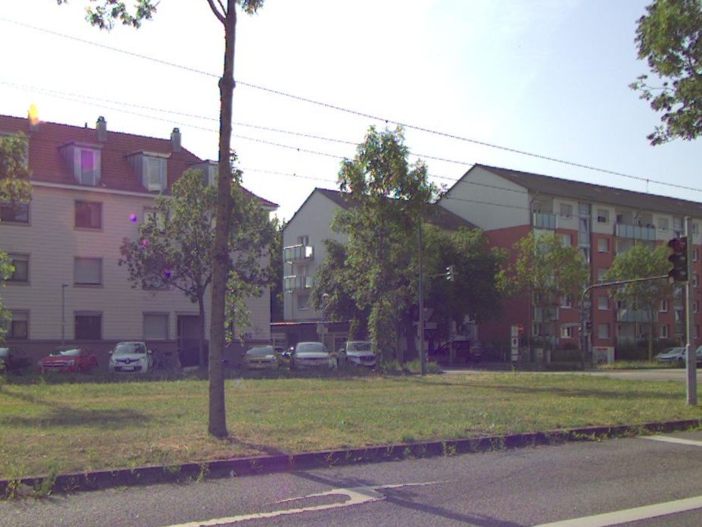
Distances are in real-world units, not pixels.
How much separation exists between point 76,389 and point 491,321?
59024mm

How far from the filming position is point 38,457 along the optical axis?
6.88 m

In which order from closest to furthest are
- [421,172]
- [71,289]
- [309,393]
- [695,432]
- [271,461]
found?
[271,461] → [695,432] → [309,393] → [421,172] → [71,289]

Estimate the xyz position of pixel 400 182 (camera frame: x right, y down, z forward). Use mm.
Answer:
(1586, -2600, 26607)

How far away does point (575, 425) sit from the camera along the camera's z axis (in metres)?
11.6

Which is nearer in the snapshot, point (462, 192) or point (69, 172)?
point (69, 172)

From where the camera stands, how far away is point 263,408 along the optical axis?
12.7m

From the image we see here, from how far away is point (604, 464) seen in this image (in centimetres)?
896

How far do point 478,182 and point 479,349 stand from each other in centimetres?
1815

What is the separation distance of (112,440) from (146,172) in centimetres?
3751

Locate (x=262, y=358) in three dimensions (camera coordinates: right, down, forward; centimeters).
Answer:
(-413, 422, 3465)

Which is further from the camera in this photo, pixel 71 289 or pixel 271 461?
pixel 71 289

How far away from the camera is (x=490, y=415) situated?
11.8m

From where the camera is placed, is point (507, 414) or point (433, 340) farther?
point (433, 340)

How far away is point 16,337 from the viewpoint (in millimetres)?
37260

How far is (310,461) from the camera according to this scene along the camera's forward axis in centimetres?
821

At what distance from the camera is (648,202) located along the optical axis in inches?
3278

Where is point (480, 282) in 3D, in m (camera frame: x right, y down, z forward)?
(8.93, 1.42, 56.39)

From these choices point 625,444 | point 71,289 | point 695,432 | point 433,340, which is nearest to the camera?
point 625,444

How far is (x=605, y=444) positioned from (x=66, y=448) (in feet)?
22.8

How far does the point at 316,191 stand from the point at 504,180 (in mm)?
17120

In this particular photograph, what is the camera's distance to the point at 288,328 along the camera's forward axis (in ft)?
234

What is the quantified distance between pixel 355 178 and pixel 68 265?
68.1ft
